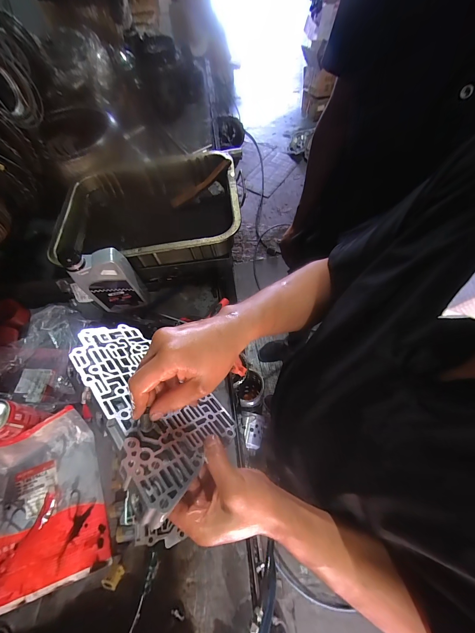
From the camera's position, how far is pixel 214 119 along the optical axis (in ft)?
3.498

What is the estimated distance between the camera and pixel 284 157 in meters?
2.109

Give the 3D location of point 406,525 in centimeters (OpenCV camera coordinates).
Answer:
(13.9, 17.2, 22.2)

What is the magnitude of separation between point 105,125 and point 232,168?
0.537m

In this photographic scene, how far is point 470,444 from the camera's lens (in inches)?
7.32

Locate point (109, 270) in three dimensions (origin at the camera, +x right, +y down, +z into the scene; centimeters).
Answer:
(-27.9, -9.9, 58.8)

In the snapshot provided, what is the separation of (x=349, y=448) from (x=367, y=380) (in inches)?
2.99

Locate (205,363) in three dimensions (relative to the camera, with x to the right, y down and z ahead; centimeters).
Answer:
(-3.1, 4.6, 26.7)

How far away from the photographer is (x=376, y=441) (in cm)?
25.3

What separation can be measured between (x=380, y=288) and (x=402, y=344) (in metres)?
0.065

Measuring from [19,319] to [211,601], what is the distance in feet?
2.639

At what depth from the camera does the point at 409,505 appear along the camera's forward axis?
21.7 centimetres

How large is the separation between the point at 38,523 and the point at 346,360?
0.675 metres

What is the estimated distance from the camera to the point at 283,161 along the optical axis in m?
2.085

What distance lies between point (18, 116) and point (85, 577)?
980mm

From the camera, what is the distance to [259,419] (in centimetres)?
123.3

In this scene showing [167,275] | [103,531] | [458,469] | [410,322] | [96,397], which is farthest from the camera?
[167,275]

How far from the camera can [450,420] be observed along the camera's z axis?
0.654ft

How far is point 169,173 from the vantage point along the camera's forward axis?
824mm

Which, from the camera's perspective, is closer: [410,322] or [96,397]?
[410,322]

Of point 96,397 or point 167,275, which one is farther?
point 167,275

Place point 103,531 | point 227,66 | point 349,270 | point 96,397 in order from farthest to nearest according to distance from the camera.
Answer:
point 227,66 > point 103,531 > point 349,270 > point 96,397

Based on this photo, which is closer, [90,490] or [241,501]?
[241,501]
